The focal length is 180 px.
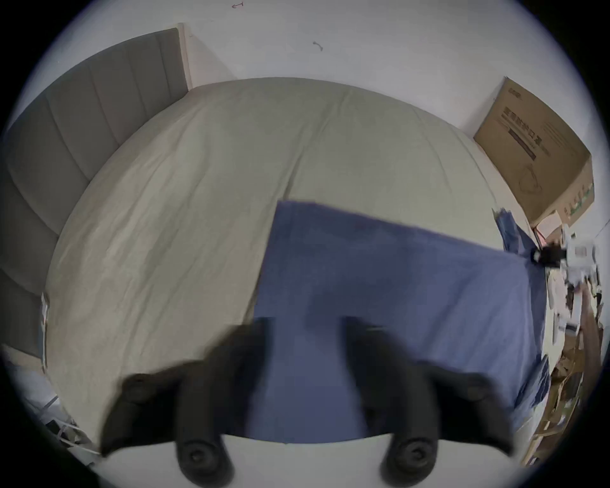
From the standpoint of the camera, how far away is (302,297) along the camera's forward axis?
15.8 cm

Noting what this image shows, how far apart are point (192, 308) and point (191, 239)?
76mm

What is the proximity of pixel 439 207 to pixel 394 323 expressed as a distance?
209mm

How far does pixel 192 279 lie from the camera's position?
0.511 ft

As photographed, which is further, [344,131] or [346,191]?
[344,131]

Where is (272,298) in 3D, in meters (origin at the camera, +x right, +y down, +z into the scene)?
(-0.029, 0.048, 0.155)

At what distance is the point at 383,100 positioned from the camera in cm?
49.0

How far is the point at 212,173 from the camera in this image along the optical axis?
0.736ft

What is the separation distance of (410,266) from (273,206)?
0.171 metres

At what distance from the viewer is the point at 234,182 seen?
0.217 metres

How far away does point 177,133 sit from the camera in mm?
287

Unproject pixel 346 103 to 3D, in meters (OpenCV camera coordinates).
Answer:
(0.116, -0.403, 0.405)

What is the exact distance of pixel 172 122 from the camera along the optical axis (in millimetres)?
323

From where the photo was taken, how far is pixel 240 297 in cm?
15.4

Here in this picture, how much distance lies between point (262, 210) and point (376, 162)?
20.4 cm

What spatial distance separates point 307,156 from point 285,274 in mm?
185

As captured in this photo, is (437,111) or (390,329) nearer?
(390,329)

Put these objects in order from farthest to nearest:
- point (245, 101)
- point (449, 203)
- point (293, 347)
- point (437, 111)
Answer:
point (437, 111) > point (245, 101) > point (449, 203) > point (293, 347)

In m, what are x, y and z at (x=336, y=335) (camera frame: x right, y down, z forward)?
(0.027, 0.080, 0.145)

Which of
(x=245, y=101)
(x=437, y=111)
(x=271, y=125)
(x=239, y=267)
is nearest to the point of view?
(x=239, y=267)

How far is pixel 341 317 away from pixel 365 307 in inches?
0.99

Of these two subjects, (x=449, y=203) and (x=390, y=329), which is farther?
(x=449, y=203)

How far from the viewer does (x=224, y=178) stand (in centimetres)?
22.0
